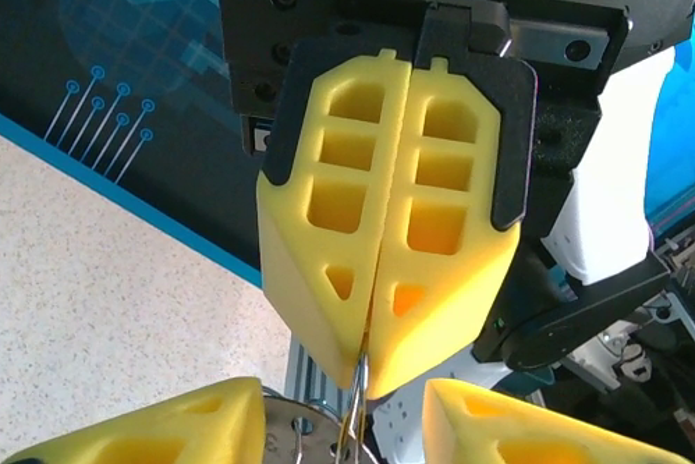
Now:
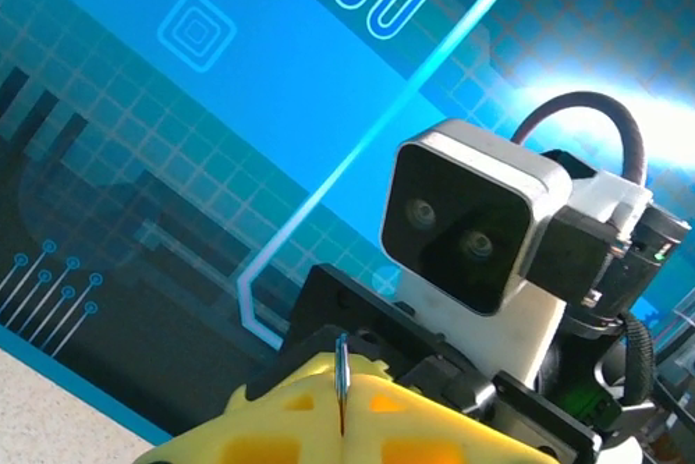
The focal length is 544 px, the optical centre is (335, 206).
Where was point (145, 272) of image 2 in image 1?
[196, 97]
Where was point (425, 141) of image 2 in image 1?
moved
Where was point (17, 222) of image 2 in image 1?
[63, 47]
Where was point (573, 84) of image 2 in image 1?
out of view
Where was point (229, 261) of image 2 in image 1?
hidden
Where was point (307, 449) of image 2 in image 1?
on the gripper
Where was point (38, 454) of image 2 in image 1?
[113, 268]
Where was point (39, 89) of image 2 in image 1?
out of view
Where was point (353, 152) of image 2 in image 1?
out of view
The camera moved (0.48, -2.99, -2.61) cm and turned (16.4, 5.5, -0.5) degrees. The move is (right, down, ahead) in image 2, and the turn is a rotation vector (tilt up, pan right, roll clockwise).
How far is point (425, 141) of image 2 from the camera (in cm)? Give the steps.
Same point in image 1: it moved, so can't triangulate
Depth by eye ≈ 14.3 cm
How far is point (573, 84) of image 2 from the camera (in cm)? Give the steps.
Same point in image 1: out of view, so can't triangulate
Depth by eye ≈ 69.0 cm
